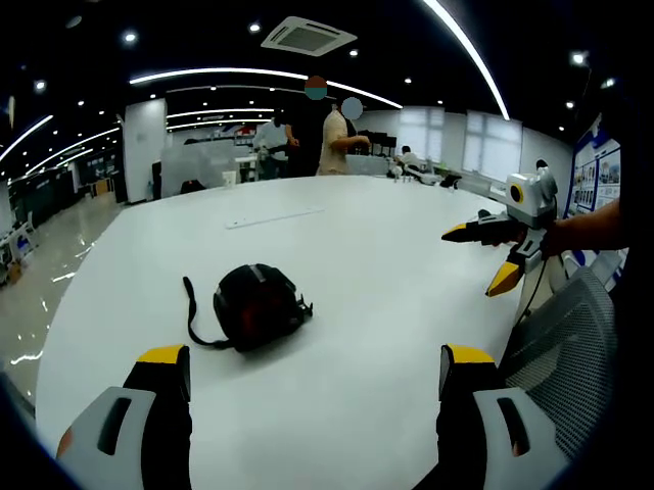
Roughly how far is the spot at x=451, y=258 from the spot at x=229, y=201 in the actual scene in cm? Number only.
74.9
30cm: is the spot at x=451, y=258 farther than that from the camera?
yes
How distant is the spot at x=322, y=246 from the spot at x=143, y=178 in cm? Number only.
512.0
